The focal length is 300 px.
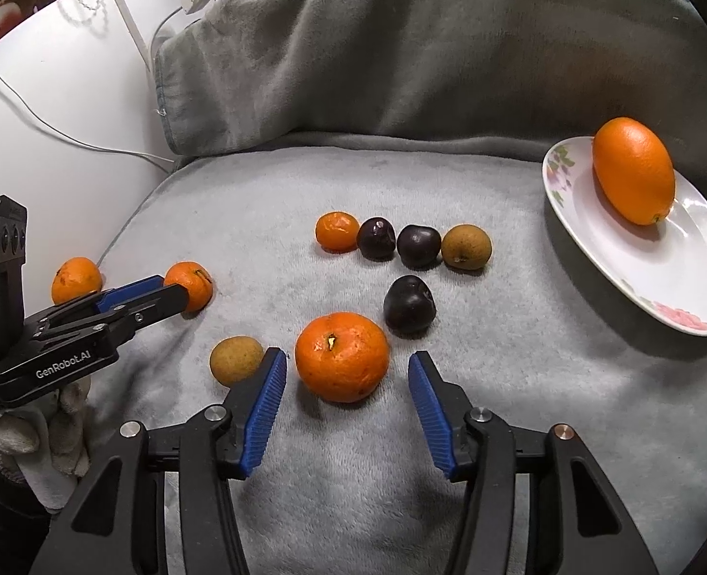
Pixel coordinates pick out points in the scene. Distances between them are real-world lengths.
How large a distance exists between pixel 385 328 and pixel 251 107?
10.85 inches

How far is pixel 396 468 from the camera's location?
0.348 ft

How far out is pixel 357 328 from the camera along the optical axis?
11.9 cm

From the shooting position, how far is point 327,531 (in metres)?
0.09

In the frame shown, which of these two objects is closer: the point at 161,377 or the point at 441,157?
the point at 161,377

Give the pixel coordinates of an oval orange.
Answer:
(633,168)

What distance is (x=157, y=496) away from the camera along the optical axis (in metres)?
0.05

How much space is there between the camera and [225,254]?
217mm

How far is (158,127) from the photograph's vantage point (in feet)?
1.08

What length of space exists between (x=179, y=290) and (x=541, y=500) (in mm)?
206

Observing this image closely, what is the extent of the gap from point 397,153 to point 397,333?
17.3cm

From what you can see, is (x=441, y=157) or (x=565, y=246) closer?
(x=565, y=246)

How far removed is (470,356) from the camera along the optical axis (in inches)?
5.04

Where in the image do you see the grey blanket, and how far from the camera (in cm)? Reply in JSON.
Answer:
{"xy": [511, 353], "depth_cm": 12.3}

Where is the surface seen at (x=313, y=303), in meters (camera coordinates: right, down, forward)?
(-0.023, 0.009, 0.169)

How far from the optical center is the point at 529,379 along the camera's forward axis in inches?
4.45

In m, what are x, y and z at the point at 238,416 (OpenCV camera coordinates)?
(-0.032, 0.037, 0.074)

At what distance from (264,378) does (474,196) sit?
175 millimetres

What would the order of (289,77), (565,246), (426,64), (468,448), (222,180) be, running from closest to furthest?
(468,448)
(565,246)
(426,64)
(289,77)
(222,180)
